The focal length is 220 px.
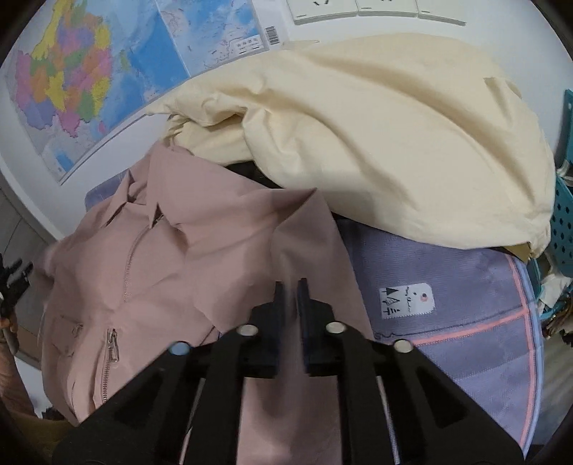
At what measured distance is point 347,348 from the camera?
66 millimetres

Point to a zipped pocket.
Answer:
(112, 345)

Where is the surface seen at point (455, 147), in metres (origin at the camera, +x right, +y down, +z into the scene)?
(0.140, -0.070, 0.134)

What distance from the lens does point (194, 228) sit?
21.0 cm

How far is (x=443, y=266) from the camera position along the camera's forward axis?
0.528 feet

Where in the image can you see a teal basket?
(564,229)

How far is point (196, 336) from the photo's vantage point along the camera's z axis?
6.68 inches

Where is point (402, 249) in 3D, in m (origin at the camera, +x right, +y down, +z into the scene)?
(0.107, 0.016, 0.184)

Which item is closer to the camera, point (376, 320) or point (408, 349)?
point (408, 349)

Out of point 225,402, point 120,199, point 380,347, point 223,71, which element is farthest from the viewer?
point 120,199

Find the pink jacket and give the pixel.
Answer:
(172,250)

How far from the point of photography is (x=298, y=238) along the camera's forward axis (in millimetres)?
153

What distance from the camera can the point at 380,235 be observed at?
0.660 ft

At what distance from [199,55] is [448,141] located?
0.344m

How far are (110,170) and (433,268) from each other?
0.680 m

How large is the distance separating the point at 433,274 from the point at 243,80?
0.861ft

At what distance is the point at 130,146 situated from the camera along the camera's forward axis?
1.231 ft

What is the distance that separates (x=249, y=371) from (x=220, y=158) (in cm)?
23.1

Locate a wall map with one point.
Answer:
[118,68]

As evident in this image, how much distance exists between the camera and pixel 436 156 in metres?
0.141

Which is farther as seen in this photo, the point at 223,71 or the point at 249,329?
the point at 223,71

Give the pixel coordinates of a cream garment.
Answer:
[376,136]
